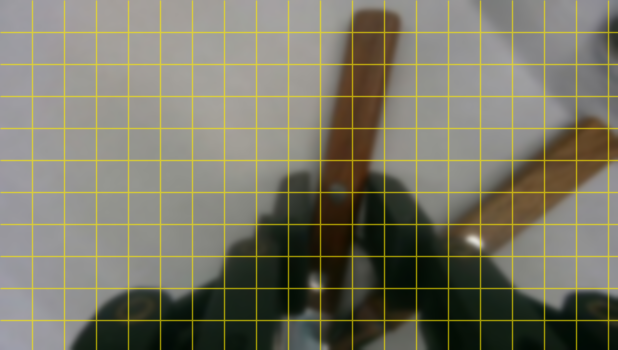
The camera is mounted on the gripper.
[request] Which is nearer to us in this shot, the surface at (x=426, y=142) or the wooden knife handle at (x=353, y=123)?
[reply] The wooden knife handle at (x=353, y=123).
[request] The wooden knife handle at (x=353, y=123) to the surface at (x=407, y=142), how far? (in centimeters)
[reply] 3.6 cm.
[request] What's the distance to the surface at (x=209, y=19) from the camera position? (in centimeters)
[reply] 11.3 cm.
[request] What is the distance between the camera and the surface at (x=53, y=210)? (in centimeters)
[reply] 11.1 cm.
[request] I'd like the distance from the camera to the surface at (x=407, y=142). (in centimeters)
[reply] 11.3 cm.
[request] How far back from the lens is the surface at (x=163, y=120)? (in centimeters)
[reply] 11.2 cm.
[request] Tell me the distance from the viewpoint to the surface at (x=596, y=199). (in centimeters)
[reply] 11.3 cm.
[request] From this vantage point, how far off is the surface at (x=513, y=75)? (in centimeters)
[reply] 11.4 cm.
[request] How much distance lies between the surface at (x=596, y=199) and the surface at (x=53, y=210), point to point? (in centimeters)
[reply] 19.4 cm.
